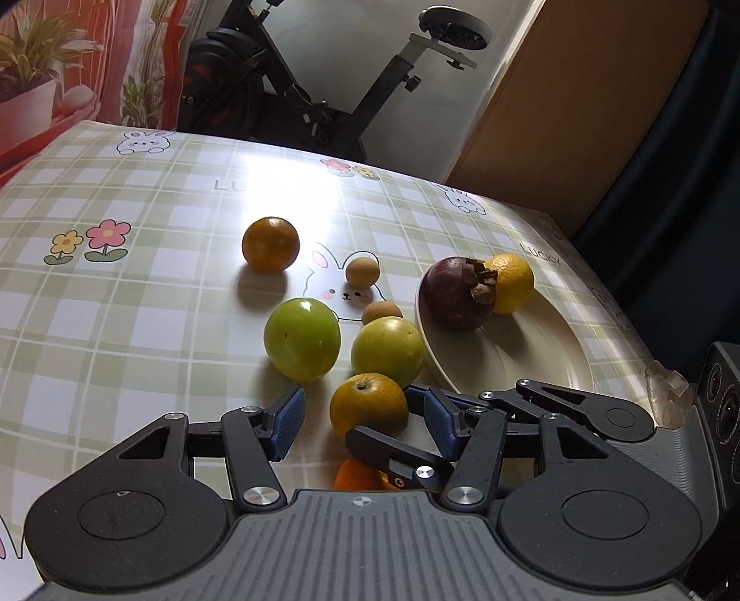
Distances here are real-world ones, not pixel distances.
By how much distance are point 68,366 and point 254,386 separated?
12.2cm

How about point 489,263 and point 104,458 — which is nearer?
point 104,458

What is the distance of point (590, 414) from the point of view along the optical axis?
0.144 metres

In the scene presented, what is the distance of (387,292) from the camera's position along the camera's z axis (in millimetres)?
292

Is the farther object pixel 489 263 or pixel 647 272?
pixel 647 272

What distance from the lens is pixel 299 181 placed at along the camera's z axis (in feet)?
1.203

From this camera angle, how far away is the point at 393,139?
4.131 ft

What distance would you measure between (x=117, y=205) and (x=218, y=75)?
0.965m

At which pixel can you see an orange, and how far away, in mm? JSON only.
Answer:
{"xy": [369, 407], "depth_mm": 173}

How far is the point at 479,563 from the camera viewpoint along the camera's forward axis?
0.137 feet

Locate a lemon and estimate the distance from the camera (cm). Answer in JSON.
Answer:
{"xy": [511, 283], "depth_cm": 28.5}

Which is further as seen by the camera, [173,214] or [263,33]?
[263,33]

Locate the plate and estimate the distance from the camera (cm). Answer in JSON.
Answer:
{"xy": [509, 365], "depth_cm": 27.6}

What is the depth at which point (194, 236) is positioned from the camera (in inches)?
10.12

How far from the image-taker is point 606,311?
448mm

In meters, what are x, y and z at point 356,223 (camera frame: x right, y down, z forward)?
(-0.006, -0.091, 0.347)

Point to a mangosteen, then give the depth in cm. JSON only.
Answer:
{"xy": [456, 294], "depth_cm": 25.2}

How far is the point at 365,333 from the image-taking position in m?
0.212

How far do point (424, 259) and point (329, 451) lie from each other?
0.225 metres

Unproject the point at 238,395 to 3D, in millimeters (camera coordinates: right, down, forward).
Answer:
(-72, 48, 188)

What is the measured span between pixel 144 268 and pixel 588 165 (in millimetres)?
762

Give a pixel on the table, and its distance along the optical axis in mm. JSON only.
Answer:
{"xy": [139, 324], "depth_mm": 190}
